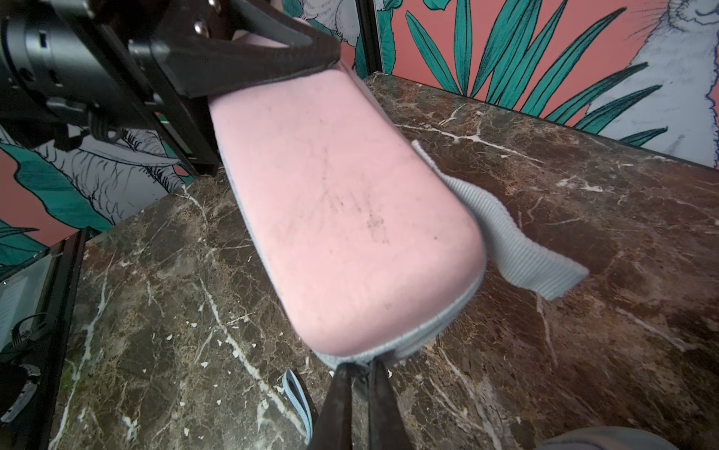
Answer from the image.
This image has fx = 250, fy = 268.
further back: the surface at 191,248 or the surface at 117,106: the surface at 191,248
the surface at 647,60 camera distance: 30 centimetres
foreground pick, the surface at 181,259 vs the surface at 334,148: the surface at 334,148
